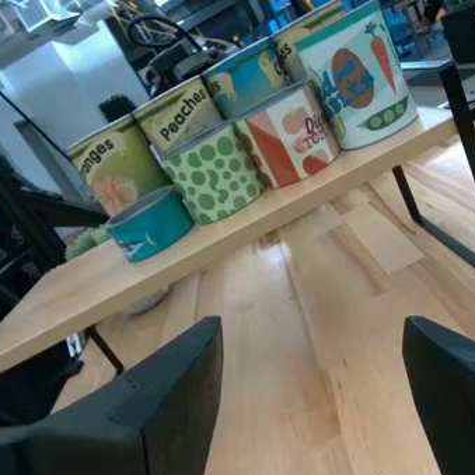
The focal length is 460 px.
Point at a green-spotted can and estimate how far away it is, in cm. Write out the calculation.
Position in the image: (210, 167)
Endpoints: (182, 192), (246, 156)
Size in pixels = sqrt((246 - 182)^2 + (192 - 156)^2) = 73 px
True size ≈ 5.6 cm
Distance from the camera = focal length * true size / size in pixels = 460 * 5.6 / 73 = 35.3 cm
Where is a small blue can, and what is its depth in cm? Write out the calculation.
Position in the image: (247, 76)
Endpoints: (214, 97), (279, 63)
Size in pixels = sqrt((279 - 214)^2 + (97 - 63)^2) = 73 px
True size ≈ 6.3 cm
Distance from the camera = focal length * true size / size in pixels = 460 * 6.3 / 73 = 39.7 cm
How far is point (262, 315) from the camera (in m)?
0.50
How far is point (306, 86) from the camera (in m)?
0.32
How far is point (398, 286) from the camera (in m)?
0.42
